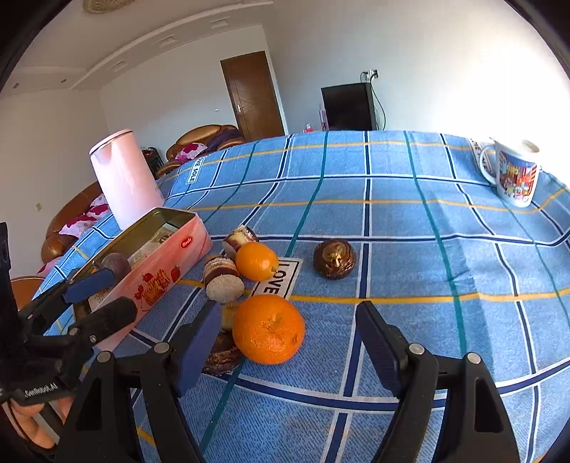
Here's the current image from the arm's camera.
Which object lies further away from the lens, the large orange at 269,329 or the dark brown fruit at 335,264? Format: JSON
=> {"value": "dark brown fruit"}
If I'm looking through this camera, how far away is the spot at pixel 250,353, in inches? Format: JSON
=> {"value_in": 5}
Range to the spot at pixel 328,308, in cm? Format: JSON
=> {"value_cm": 16}
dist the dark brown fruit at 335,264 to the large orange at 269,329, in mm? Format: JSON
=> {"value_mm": 82}
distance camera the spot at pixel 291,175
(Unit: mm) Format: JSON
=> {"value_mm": 374}
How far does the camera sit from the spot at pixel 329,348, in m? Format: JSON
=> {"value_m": 0.14}
